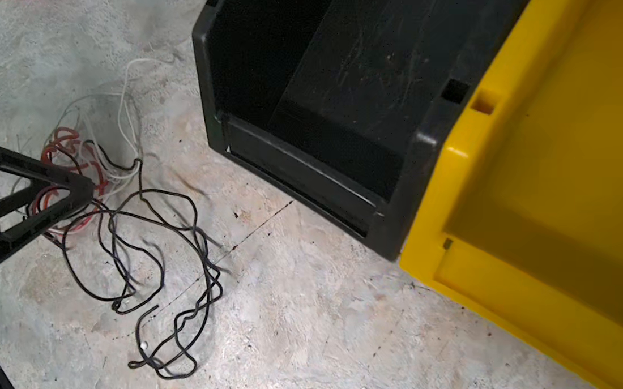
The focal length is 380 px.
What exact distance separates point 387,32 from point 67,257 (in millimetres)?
272

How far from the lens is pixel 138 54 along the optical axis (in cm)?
29.1

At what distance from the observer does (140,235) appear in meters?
0.259

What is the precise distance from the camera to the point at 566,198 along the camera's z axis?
184mm

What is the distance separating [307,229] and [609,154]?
139 millimetres

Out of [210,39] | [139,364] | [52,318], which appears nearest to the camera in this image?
[210,39]

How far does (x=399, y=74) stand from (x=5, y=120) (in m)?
0.355

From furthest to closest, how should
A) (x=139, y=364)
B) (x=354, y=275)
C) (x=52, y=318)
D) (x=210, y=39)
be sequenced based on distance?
(x=52, y=318) > (x=139, y=364) > (x=354, y=275) > (x=210, y=39)

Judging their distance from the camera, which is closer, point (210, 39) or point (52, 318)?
point (210, 39)

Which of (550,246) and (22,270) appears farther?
(22,270)

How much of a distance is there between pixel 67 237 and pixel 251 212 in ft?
0.542

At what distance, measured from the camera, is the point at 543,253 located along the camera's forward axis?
18.2cm

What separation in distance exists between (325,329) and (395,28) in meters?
0.160

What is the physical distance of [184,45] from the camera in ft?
0.909

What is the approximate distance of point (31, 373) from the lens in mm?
269

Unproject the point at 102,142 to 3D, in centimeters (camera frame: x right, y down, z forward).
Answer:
(-16.6, -3.8, 28.7)

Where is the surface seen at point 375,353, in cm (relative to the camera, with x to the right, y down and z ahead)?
(3.2, 7.7, 19.8)

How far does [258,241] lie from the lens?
230 millimetres

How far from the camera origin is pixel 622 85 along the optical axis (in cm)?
18.6

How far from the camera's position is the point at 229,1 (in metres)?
0.173

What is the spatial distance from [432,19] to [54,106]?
0.993ft

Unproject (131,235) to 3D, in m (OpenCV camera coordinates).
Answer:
(-0.131, 0.028, 0.262)

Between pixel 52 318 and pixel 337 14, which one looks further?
pixel 52 318
